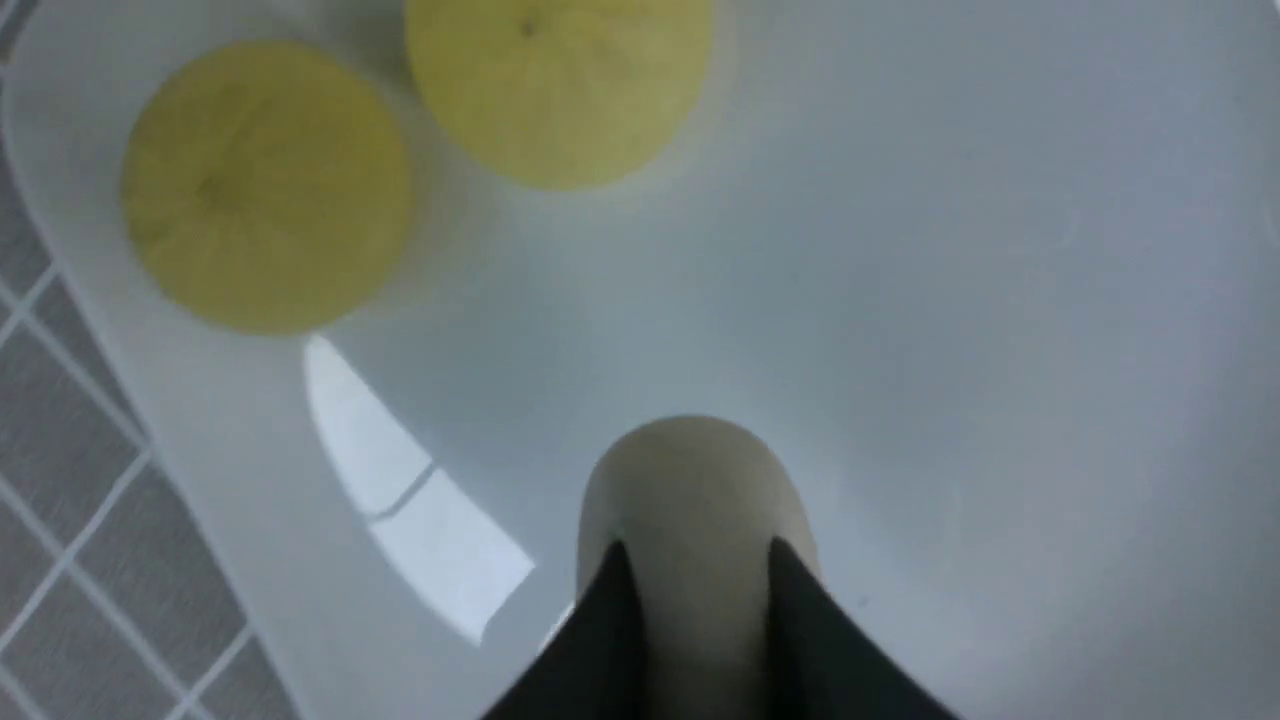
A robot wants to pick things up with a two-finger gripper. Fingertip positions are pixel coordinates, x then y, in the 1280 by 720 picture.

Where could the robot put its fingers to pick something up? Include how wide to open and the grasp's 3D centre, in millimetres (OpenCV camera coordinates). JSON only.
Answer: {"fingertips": [[304, 371], [333, 9]], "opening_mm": 78, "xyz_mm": [-74, -39, 197]}

